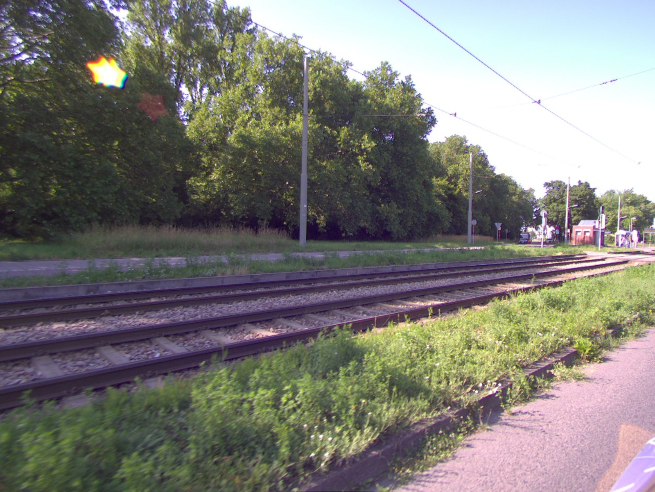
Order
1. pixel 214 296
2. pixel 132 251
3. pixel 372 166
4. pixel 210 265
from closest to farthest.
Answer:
1. pixel 214 296
2. pixel 210 265
3. pixel 132 251
4. pixel 372 166

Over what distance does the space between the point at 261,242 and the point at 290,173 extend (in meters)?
17.1

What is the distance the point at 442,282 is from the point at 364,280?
91.2 inches

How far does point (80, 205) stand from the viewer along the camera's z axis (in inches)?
858

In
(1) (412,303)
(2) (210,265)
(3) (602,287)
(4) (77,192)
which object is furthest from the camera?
(4) (77,192)

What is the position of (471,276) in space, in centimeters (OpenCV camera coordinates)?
(503, 101, 1405)

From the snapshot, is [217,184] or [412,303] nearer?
[412,303]

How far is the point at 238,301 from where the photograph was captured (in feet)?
26.2

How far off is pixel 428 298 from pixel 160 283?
240 inches

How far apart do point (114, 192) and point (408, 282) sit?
70.6 ft

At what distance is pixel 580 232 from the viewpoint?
6735cm

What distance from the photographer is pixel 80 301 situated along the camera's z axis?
24.6 feet

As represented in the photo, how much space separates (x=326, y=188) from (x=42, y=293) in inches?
1209

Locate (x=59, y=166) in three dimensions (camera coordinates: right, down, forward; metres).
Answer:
(-13.63, -3.90, 20.99)

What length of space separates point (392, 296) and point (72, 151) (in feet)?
73.2

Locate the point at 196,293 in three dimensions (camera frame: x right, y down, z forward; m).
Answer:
(-2.85, 1.00, 8.97)

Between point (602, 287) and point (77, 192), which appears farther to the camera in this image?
point (77, 192)

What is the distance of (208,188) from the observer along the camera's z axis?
127 ft

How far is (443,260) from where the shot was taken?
18264 mm

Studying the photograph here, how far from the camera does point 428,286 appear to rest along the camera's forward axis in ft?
35.9

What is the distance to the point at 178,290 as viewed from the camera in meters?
8.74

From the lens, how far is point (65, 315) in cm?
607

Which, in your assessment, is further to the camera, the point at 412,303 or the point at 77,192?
the point at 77,192
